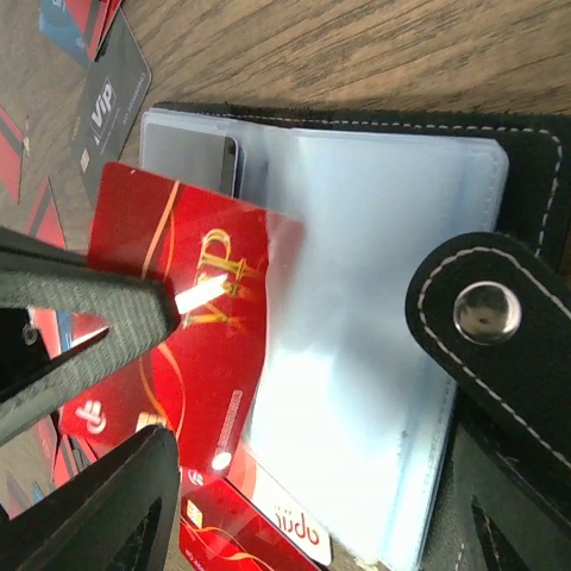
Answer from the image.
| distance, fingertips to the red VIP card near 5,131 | 378 millimetres |
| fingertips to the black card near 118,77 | 190 millimetres |
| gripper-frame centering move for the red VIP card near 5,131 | left 237 millimetres and up 30 millimetres |
